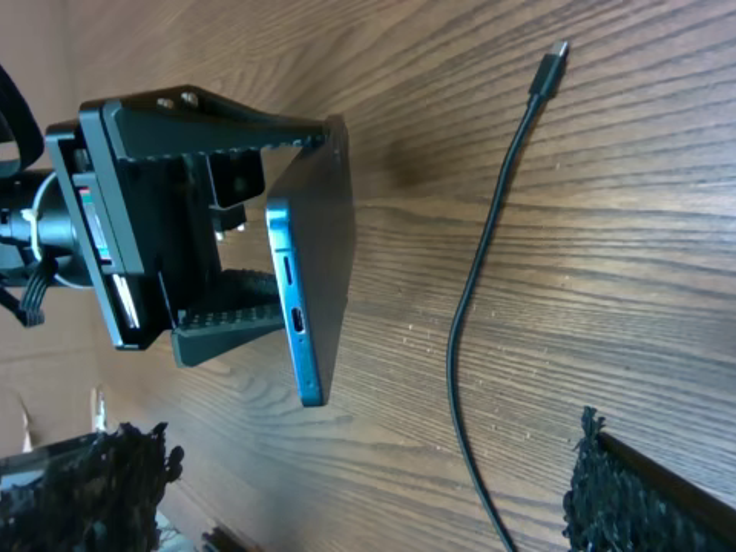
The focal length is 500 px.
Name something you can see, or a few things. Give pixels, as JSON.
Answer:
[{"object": "cable", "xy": [465, 301]}]

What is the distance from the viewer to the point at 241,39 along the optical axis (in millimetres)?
442

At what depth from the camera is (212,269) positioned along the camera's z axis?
0.261 meters

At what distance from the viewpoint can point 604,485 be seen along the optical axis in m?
0.082

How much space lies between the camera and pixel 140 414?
2.399ft

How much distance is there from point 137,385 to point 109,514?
28.45 inches

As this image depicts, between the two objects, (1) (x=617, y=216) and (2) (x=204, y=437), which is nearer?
(1) (x=617, y=216)

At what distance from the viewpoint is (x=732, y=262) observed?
0.663 ft

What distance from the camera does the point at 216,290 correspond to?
252 millimetres

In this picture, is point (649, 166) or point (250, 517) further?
point (250, 517)

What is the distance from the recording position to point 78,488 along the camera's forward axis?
2.70 inches

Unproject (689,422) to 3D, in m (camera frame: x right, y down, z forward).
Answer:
(0.144, 0.065, 0.219)

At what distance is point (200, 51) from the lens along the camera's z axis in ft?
1.626

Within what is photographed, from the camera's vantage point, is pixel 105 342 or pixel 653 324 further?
pixel 105 342

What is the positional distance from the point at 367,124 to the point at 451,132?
72 mm

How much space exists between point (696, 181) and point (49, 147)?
0.262 metres

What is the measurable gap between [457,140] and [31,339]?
2.640ft

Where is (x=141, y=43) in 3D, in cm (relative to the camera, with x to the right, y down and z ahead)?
(-27.1, -27.9, 59.4)
